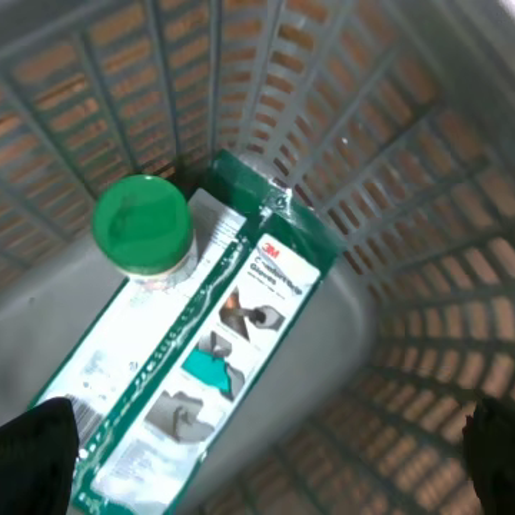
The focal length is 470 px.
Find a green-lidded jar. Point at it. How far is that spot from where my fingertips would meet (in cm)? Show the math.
Where the fingertips would meet: pixel (266, 422), depth ≈ 9.5 cm
Green-lidded jar: pixel (142, 215), depth ≈ 31.4 cm
Ahead = object depth − fingertip depth = 31.4 − 9.5 = 21.9 cm
Right of the fingertips ≈ -8.6 cm
Down from the fingertips ≈ -6.2 cm
Total distance = √(ahead² + right² + down²) = √(21.9² + (-8.6)² + (-6.2)²) = 24.3 cm
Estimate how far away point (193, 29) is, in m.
0.244
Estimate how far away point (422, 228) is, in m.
0.291
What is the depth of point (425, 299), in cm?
33.0
